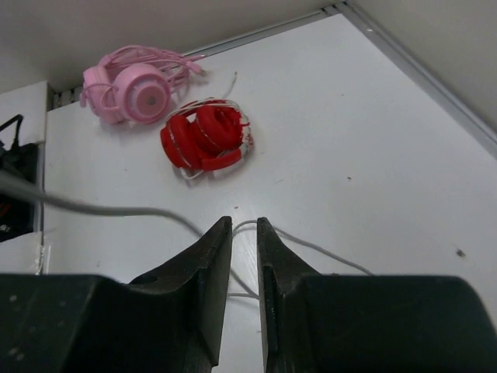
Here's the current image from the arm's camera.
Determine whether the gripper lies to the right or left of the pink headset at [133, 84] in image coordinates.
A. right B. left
A.
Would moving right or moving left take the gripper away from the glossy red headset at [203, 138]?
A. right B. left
A.
